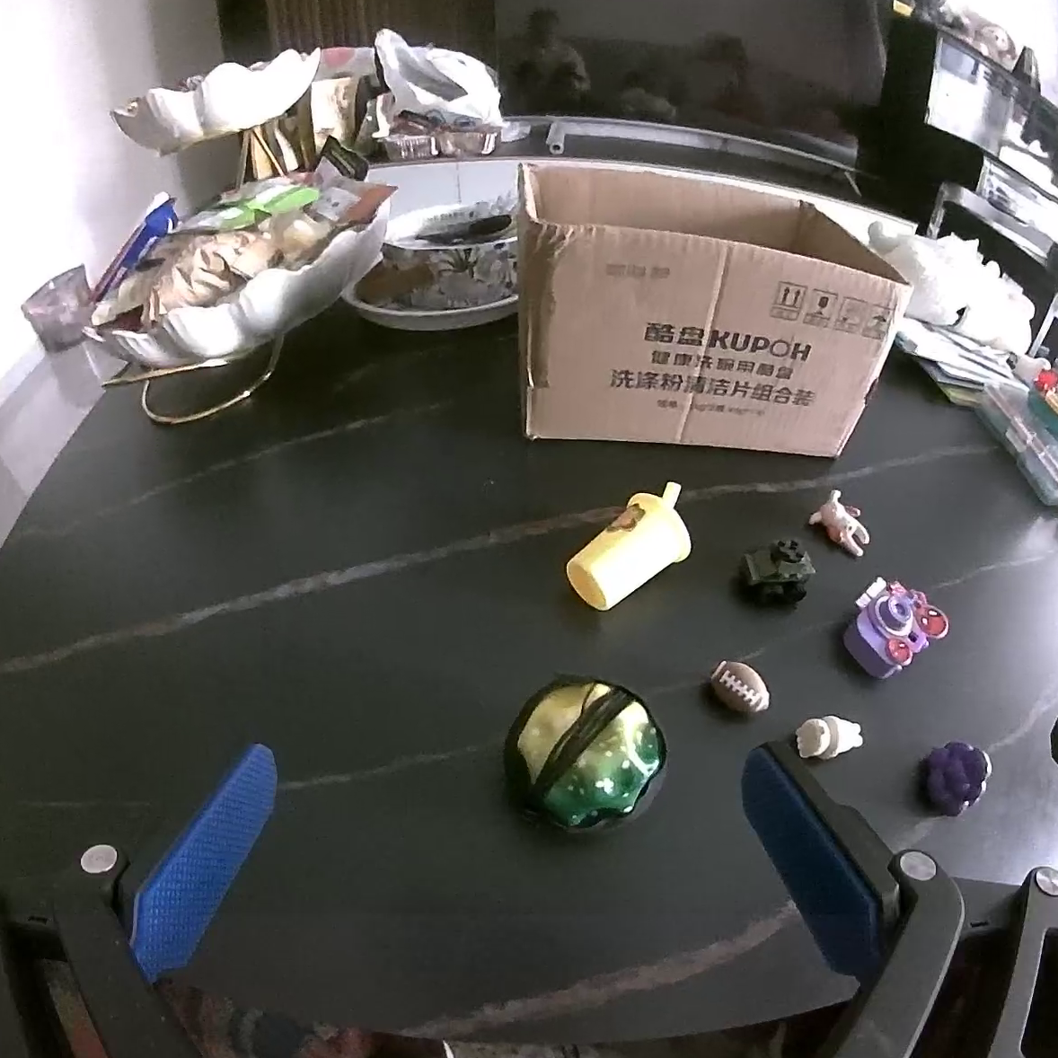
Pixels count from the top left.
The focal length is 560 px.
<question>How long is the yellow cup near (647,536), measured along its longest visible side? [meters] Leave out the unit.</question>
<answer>0.064</answer>
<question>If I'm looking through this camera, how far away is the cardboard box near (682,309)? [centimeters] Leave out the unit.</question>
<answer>26.3</answer>
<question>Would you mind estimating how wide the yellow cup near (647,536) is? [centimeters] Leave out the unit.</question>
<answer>3.3</answer>
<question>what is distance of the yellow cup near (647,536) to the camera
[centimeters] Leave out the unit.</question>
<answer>26.6</answer>
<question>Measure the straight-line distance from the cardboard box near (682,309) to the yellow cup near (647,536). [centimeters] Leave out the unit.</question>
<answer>12.8</answer>
